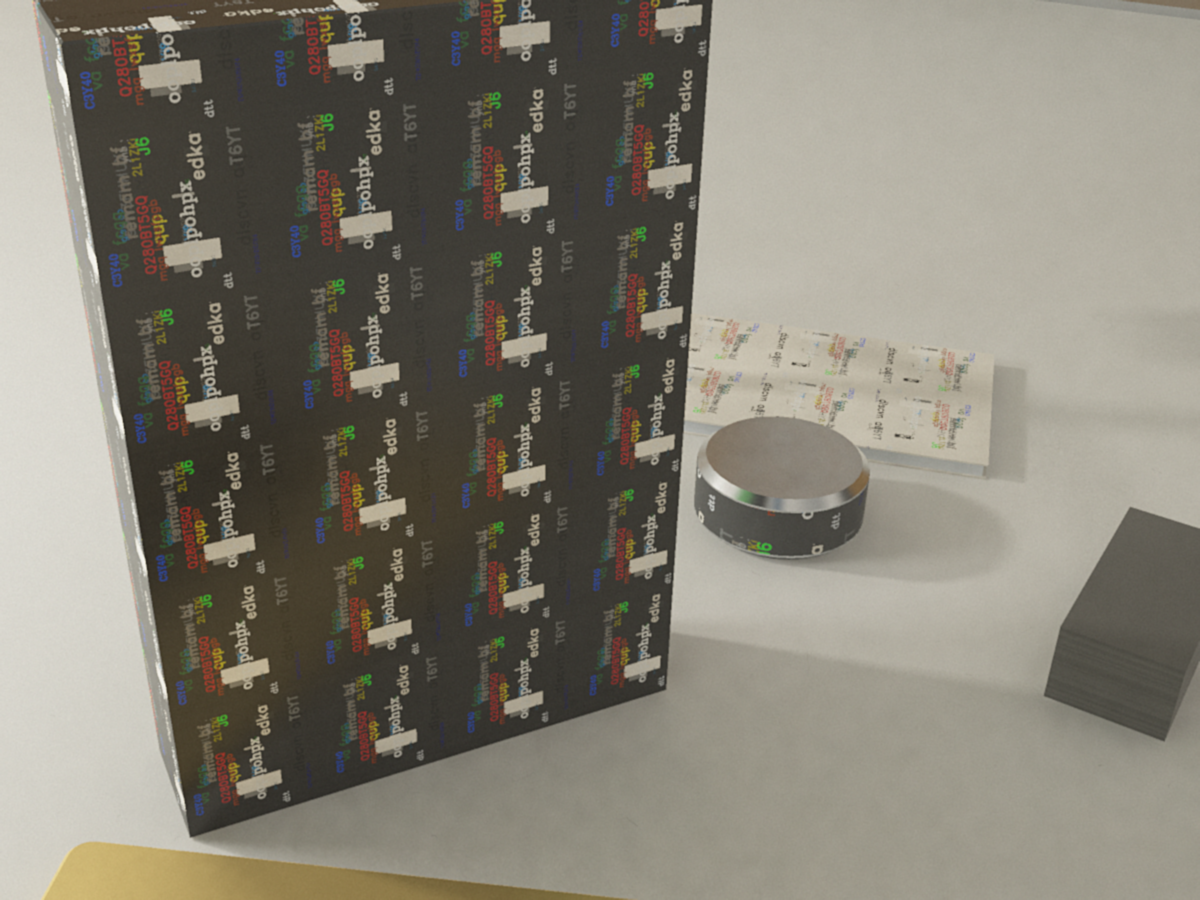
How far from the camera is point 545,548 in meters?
0.566

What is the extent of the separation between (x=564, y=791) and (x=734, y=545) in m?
0.180

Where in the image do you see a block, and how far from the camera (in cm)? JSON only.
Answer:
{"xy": [1134, 628], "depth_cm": 62.1}

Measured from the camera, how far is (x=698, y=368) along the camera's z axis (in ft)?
2.830

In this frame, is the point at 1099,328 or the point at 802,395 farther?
the point at 1099,328

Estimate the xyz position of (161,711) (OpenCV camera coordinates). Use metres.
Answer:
(-0.162, 0.097, 0.552)

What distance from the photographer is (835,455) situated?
73.7 cm

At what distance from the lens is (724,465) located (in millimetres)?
726

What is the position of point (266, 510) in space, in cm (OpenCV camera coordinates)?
(-11.2, 2.0, 50.2)

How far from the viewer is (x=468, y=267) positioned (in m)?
0.491

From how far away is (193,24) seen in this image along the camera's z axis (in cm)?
41.8

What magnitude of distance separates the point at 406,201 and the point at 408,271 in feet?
0.079

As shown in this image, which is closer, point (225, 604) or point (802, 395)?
point (225, 604)

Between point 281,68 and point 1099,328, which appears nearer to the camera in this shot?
point 281,68

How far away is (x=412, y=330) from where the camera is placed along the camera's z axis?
1.618ft

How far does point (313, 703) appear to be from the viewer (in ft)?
1.812

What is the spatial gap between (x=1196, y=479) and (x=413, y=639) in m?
0.455

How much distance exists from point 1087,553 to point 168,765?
44.0 centimetres
